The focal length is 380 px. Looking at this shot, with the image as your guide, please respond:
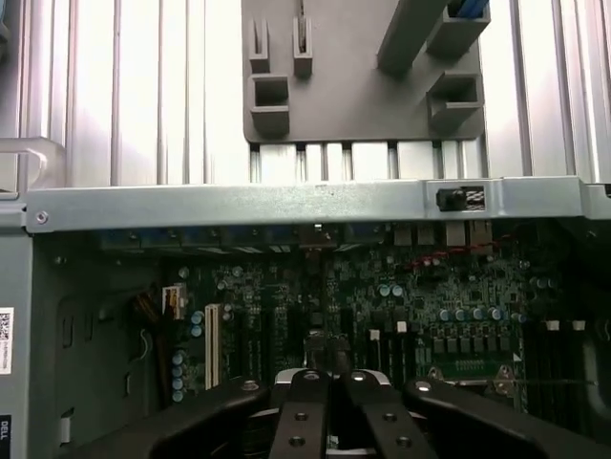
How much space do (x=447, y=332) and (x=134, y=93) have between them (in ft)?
1.082

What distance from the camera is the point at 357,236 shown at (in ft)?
0.625

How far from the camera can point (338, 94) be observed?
0.328 meters

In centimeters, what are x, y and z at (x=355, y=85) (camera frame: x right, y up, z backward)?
(4.5, 13.0, -32.9)

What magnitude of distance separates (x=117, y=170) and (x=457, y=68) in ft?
1.018

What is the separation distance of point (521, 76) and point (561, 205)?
0.245 m

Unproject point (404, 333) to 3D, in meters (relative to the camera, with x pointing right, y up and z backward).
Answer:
(0.075, -0.074, -0.281)

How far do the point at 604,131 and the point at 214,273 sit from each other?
363 millimetres

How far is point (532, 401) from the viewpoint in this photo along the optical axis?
0.289 meters

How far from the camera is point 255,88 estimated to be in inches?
11.46

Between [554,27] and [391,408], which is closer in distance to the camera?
[391,408]

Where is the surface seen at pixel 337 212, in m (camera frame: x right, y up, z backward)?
(0.013, 0.008, -0.149)

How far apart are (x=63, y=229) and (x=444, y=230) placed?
236 mm

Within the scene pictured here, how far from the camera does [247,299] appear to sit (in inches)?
11.52

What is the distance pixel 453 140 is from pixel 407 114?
47mm

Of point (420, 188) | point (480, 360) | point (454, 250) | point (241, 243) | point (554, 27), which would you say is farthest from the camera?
point (554, 27)

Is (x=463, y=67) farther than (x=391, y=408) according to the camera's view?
Yes

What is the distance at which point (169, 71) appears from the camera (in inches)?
12.98

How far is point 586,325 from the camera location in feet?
0.941

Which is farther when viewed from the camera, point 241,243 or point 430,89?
point 430,89

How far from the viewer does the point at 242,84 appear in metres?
0.328

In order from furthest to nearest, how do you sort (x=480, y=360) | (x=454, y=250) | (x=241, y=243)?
1. (x=480, y=360)
2. (x=454, y=250)
3. (x=241, y=243)

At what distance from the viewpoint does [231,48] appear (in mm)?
333
